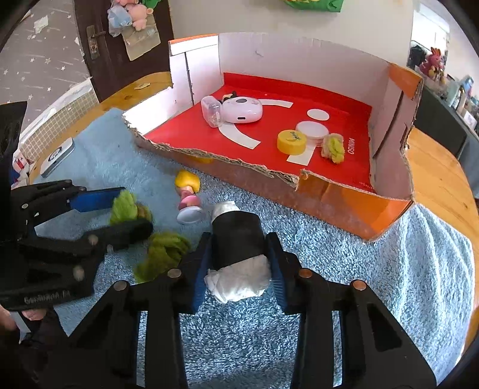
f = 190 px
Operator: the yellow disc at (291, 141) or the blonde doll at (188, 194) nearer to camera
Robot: The closer one is the blonde doll.
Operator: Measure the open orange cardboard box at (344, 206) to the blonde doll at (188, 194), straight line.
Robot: The distance is about 11.0 centimeters.
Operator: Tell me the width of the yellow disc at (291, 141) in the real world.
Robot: I'd say 3.0 centimeters.
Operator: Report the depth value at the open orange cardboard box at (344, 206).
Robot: Close to 9.6 centimeters.
